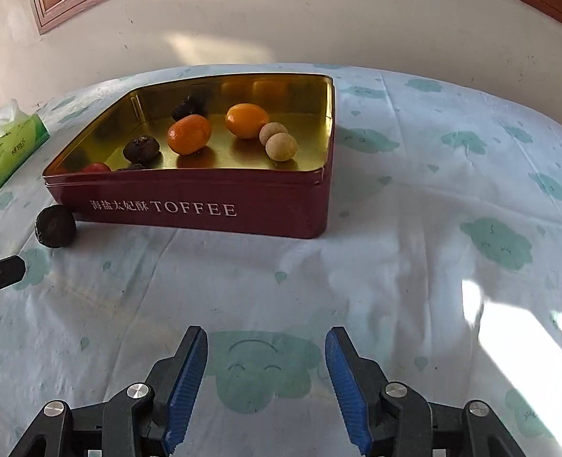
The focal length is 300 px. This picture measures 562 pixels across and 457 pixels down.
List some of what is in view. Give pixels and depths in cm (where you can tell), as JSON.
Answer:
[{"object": "red toffee tin", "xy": [268, 215], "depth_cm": 18.0}, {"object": "green tissue pack", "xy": [10, 147]}]

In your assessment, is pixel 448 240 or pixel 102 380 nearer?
pixel 102 380

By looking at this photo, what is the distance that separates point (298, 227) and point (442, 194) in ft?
0.41

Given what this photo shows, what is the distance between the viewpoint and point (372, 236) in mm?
186

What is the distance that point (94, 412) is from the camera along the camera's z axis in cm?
5.8

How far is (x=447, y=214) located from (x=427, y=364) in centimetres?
11.7

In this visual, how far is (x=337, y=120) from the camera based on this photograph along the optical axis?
30.1 cm

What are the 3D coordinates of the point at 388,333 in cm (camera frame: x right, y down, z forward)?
(5.7, 5.4, 14.2)

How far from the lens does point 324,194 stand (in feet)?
0.56

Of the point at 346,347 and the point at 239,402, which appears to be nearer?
the point at 346,347

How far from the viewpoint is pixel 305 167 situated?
0.792 feet

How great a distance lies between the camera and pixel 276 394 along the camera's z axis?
0.409ft

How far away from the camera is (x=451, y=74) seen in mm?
473

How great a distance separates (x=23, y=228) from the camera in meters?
0.22

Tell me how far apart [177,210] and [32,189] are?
25.2 centimetres

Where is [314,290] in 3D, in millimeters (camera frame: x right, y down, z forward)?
(19, 35, 163)

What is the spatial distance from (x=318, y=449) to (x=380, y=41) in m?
0.62

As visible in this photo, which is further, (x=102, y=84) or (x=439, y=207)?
(x=102, y=84)
